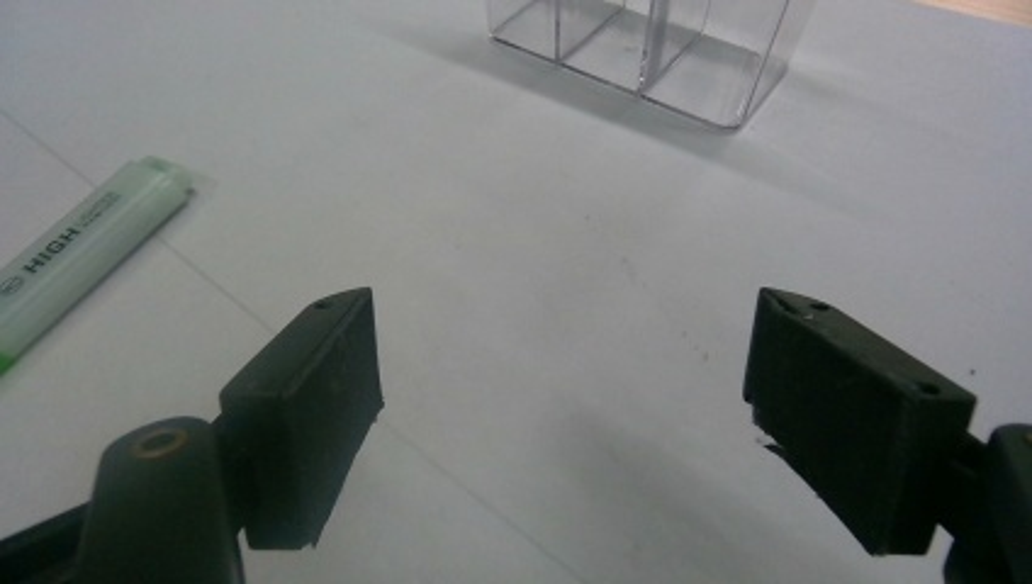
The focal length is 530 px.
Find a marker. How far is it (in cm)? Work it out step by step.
Position in the image: (69, 259)
Opposite edges: (51, 227), (99, 278)
Span in the image = √((99 − 51)² + (278 − 227)²) = 70 px
Real span ≈ 2.4 cm
Depth = focal length × real span / span in the image = 530 × 2.4 / 70 = 18.2 cm
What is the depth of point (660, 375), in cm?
15.4
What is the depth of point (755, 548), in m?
0.128
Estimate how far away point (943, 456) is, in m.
0.065
